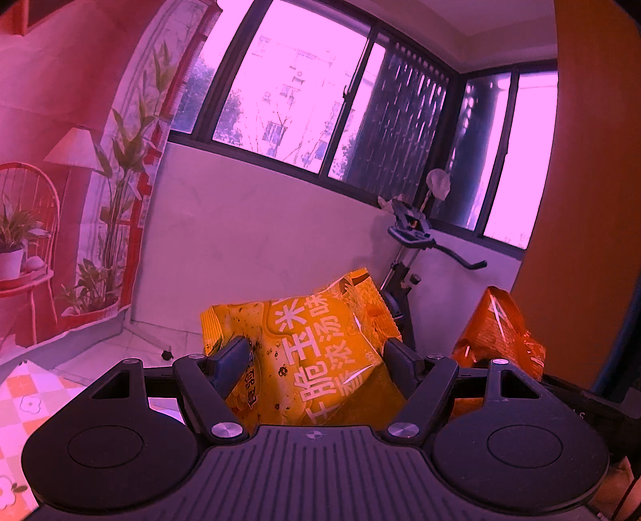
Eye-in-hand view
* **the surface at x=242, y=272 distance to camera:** 1.6 metres
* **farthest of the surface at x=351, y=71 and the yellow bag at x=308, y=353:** The surface at x=351, y=71
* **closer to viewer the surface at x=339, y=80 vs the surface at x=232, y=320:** The surface at x=232, y=320
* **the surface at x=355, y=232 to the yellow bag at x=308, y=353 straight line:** 1.6 metres
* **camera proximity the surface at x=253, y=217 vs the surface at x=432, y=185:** The surface at x=253, y=217
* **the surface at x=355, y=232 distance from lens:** 1.7 metres
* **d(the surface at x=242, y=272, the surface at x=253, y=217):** 0.3 metres
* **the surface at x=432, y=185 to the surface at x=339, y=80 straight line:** 0.9 metres
